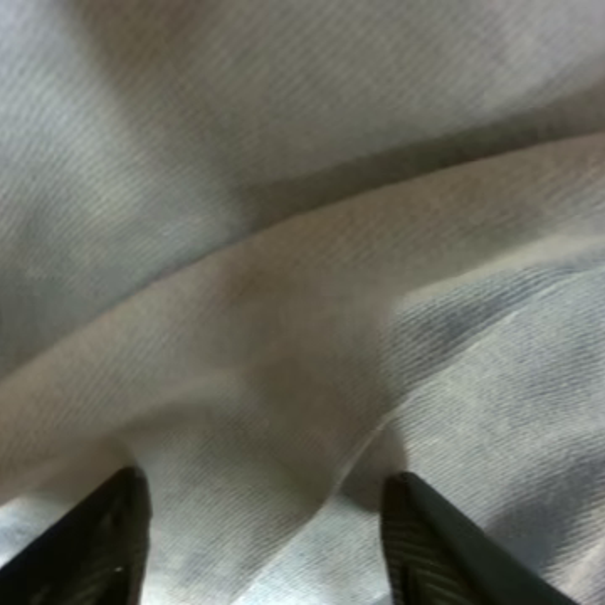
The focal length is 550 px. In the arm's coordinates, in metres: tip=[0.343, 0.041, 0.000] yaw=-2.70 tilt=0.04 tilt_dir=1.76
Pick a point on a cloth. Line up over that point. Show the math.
Cloth: pixel (286, 249)
Where the gripper would land: (263, 497)
Offset right in the image ≈ 0.003 m
Offset up in the image ≈ 0.045 m
Image right, in the arm's axes = (cos(yaw), sin(yaw)) = (cos(-2.70), sin(-2.70)) = (-0.904, -0.427)
Image up, in the arm's axes = (-sin(yaw), cos(yaw)) = (0.427, -0.904)
Move = offset right × image right + offset up × image up = 0.003 × (-0.904, -0.427) + 0.045 × (0.427, -0.904) = (0.017, -0.042) m
Target = tip + move = (0.343, 0.041) + (0.017, -0.042) = (0.360, -0.001) m
Length of the move = √(0.017² + (-0.042)²) = 0.045 m
Already lined up (within 0.02 m)? 0.045 ≥ 0.02, so no
